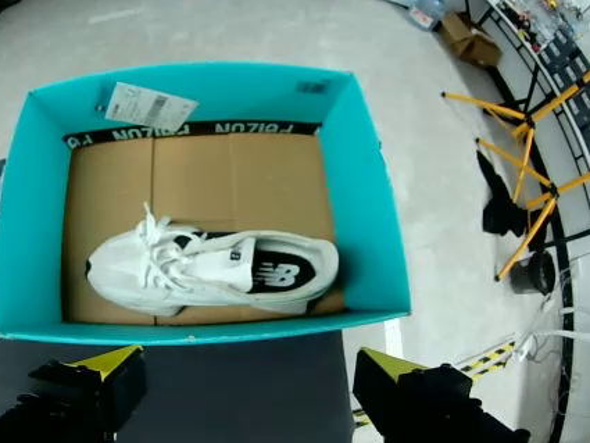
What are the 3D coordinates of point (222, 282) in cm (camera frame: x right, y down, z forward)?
(-6.6, 5.6, 26.2)

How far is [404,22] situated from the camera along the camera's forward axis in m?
2.09

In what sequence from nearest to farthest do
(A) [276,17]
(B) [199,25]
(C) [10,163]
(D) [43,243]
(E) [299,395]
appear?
(C) [10,163], (D) [43,243], (E) [299,395], (B) [199,25], (A) [276,17]

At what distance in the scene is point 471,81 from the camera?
2071 millimetres

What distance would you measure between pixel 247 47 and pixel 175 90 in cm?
150.8

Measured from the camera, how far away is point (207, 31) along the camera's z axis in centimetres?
151.8

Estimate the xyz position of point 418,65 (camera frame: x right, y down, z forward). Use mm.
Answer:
(974, -1187, 1883)

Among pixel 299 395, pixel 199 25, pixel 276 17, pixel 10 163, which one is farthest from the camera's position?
pixel 276 17

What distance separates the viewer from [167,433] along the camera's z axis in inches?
11.26

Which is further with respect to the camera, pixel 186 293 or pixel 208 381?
pixel 208 381

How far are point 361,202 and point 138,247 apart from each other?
25.6 centimetres

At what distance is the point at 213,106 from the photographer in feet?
1.16

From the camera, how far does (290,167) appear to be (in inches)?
16.97

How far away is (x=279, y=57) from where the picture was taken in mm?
1552

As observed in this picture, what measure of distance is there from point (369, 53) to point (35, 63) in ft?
7.60

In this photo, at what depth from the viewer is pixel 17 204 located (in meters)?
0.21

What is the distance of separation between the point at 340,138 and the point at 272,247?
0.592 feet

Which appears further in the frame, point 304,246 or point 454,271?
point 454,271

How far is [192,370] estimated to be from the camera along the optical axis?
0.32 metres

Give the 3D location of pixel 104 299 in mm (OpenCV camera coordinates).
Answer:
(-243, 97, 312)

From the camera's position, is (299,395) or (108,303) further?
(299,395)

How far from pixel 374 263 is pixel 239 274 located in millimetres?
149

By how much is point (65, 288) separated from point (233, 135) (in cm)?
33.0
